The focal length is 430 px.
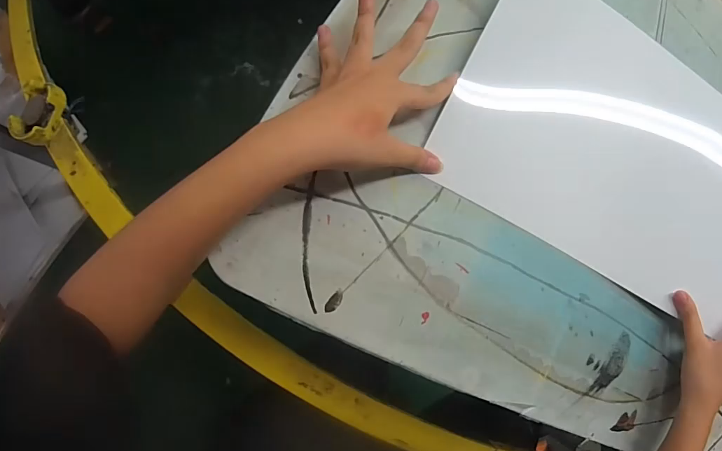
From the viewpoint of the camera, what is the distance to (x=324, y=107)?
0.256 m

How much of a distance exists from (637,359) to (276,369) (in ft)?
1.199

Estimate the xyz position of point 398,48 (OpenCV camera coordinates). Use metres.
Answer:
(0.024, -0.129, 0.292)

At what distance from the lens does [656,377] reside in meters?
0.320

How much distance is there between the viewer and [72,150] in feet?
1.446

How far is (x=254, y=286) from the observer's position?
11.81 inches

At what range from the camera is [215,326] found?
440 millimetres

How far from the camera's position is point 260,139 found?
24.1 centimetres

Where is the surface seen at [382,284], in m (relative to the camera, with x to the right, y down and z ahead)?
(0.015, 0.043, 0.308)

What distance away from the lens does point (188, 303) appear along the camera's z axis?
1.449 ft

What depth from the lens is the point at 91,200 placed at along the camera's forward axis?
0.440m

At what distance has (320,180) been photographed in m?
0.315

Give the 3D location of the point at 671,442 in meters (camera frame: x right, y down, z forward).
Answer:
(0.272, 0.184, 0.269)
